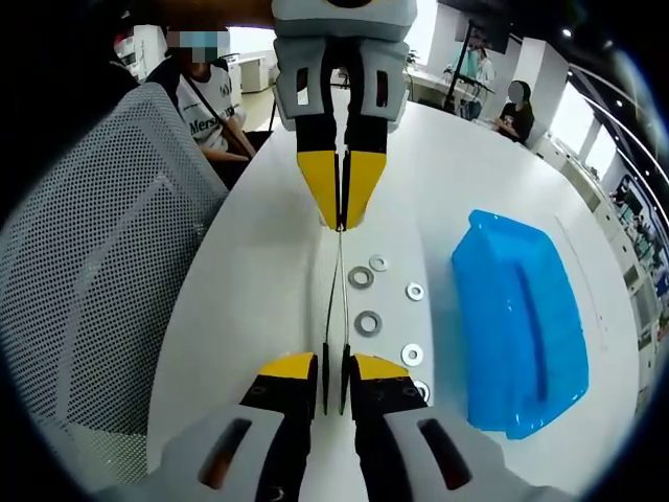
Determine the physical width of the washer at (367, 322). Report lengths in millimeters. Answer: 19 millimeters
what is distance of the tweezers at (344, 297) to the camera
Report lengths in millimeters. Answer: 156 millimeters
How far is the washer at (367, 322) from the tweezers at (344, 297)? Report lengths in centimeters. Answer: 2.4 centimeters
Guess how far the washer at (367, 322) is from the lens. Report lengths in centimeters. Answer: 14.6 centimeters
